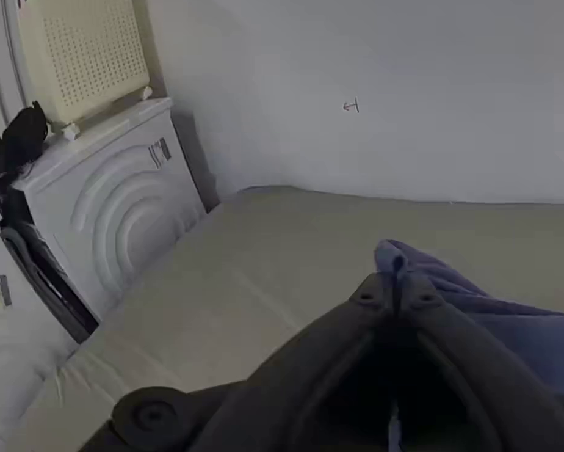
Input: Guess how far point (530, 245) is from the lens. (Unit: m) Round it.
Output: 0.64 m
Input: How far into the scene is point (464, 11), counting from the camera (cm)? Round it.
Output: 58 cm
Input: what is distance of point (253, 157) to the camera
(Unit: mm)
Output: 1179 mm
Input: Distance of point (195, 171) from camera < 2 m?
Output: Yes
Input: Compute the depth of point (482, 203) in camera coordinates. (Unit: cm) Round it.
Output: 86 cm
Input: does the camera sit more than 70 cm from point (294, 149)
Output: Yes
